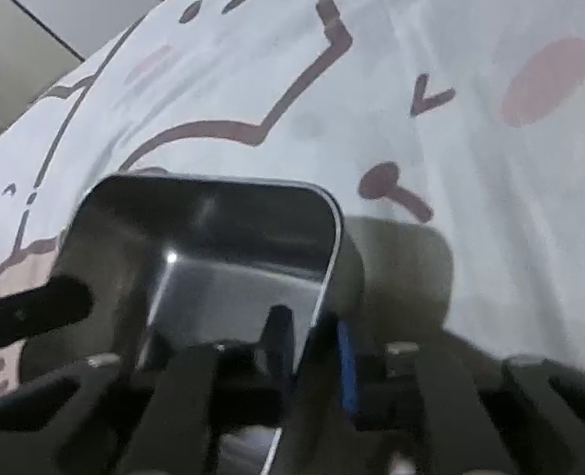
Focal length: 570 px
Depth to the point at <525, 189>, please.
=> 19.3 centimeters
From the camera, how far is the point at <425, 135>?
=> 23.0 centimeters
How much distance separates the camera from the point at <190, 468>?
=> 6.3 centimeters
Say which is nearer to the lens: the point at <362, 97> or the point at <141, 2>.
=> The point at <362, 97>
